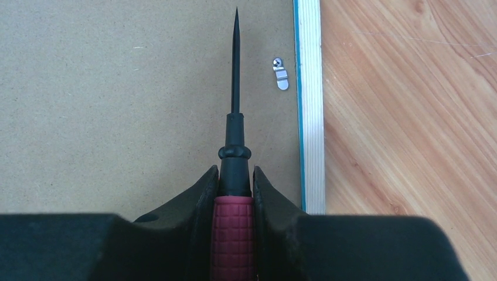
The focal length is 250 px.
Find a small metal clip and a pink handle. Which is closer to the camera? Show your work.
Small metal clip: at (282, 75), depth ~ 17.7 cm
Pink handle: at (232, 245), depth ~ 10.5 cm
Compare the depths: 10.5 < 17.7
Closer to the camera: pink handle
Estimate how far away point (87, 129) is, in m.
0.17
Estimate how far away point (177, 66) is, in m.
0.17
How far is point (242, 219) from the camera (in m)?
0.11
